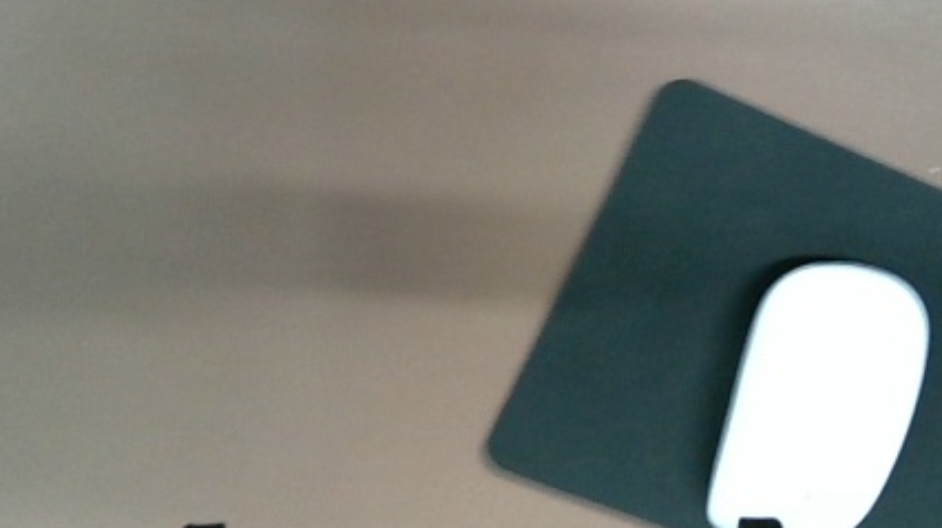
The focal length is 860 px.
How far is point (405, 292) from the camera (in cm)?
29.7
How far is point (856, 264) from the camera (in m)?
0.29
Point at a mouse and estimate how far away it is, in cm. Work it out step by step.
Pixel: (821, 400)
Edge pixels: (735, 383), (907, 428)
Size in pixels = sqrt((907 - 735)^2 + (428 - 383)^2) = 178 px
True size: about 6.0 cm
Depth = focal length * true size / size in pixels = 860 * 6.0 / 178 = 29.0 cm
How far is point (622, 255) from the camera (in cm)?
28.8
